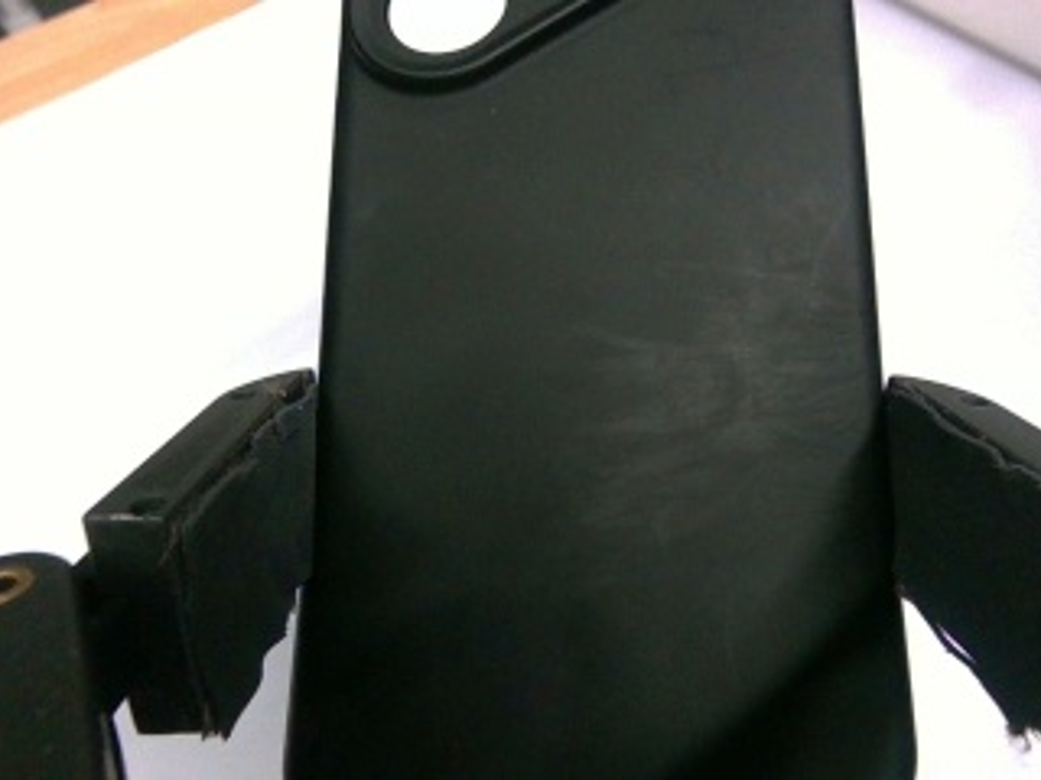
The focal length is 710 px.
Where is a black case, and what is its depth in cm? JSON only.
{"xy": [603, 606], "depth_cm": 7.9}
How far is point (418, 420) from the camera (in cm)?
8.3
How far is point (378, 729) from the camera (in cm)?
7.7
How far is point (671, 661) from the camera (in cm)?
8.0
